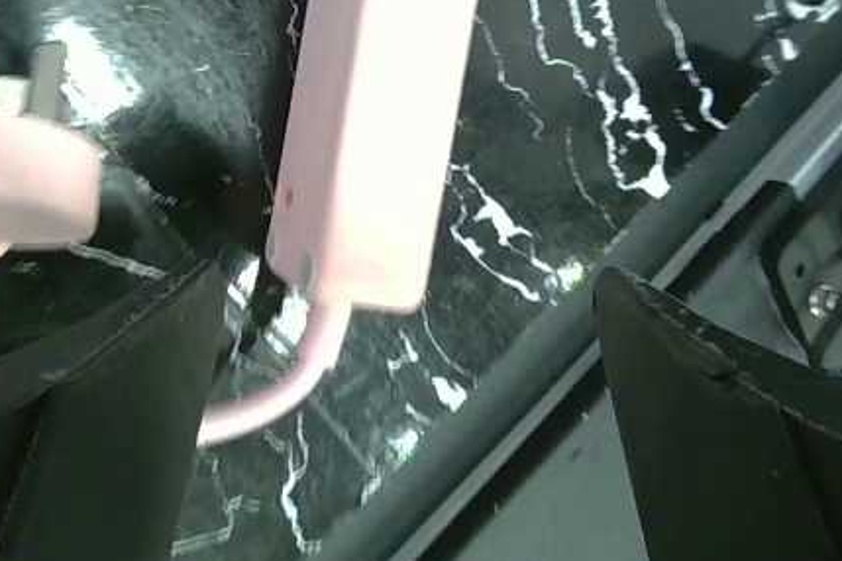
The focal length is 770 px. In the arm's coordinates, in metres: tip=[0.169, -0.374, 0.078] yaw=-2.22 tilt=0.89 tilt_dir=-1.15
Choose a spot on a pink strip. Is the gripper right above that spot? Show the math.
Pink strip: at (397, 6)
Spot straight below the gripper: (337, 255)
Error right in the image ~ 0.011 m
Error up in the image ~ 0.057 m
Image right, in the arm's axes = (cos(yaw), sin(yaw)) = (cos(-2.22), sin(-2.22)) = (-0.605, -0.797)
Image up, in the arm's axes = (-sin(yaw), cos(yaw)) = (0.797, -0.605)
Move = error right * image right + error up * image up = 0.011 * (-0.605, -0.797) + 0.057 * (0.797, -0.605) = (0.039, -0.043) m
New position = tip + move = (0.169, -0.374) + (0.039, -0.043) = (0.208, -0.417) m
Distance to move = sqrt(0.039**2 + (-0.043)**2) = 0.058 m
Lined up (within 0.02 m)? 0.058 >= 0.02, so no
